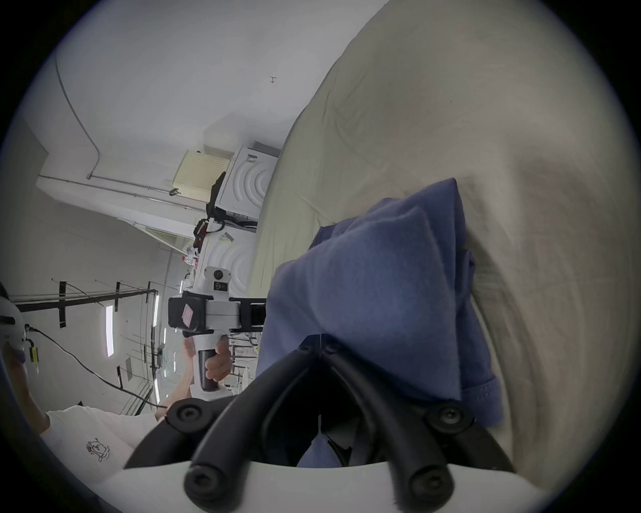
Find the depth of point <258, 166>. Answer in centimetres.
Around 127.6 cm.
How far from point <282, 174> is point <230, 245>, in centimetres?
The distance is about 65.6 cm.
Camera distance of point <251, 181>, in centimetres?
123.8 cm, roughly.
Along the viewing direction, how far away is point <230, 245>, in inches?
It's 44.5 in away.
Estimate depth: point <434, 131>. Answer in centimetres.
9.5 cm, roughly.
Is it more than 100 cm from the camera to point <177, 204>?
yes
